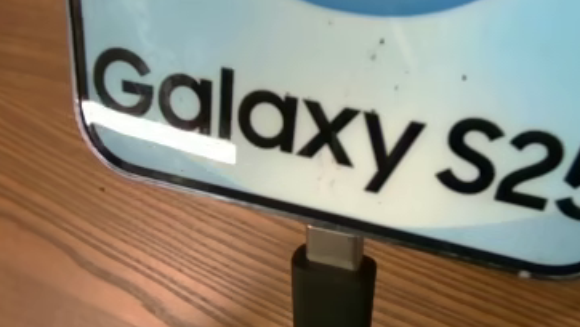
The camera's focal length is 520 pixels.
- Is the charger connector located at column 334, row 300 nearer the camera than point column 396, row 284, or is it the reverse?
- the charger connector located at column 334, row 300
